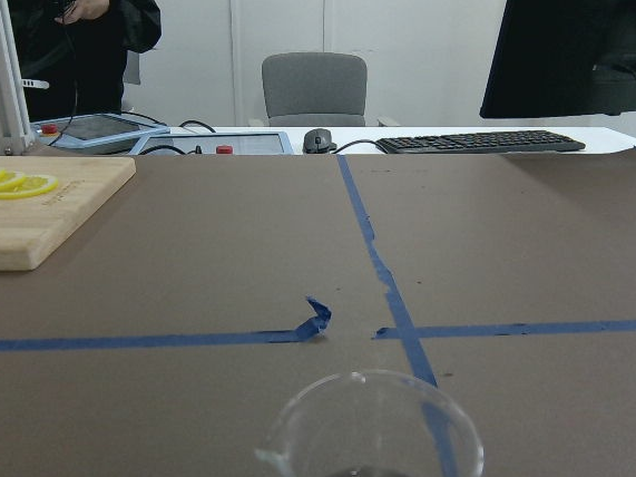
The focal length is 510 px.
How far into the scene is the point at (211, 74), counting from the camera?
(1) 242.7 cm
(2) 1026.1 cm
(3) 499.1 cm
(1) 242.7 cm

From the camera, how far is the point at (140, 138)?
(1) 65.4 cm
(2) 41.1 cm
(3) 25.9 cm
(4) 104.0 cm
(4) 104.0 cm

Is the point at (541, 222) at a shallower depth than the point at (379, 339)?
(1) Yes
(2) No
(2) No

